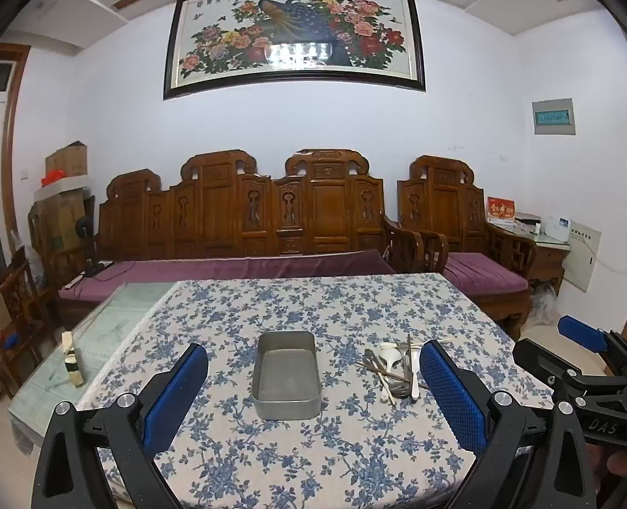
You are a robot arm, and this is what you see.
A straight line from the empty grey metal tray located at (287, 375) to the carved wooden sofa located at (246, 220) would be 123.7 cm long.
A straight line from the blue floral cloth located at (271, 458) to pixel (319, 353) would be 28.9 cm long.
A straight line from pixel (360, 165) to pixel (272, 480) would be 162.2 cm long.
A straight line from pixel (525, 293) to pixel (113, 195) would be 281.1 cm long.
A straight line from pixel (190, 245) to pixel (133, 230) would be 50.4 cm long.
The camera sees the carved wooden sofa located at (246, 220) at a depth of 158.8 cm.
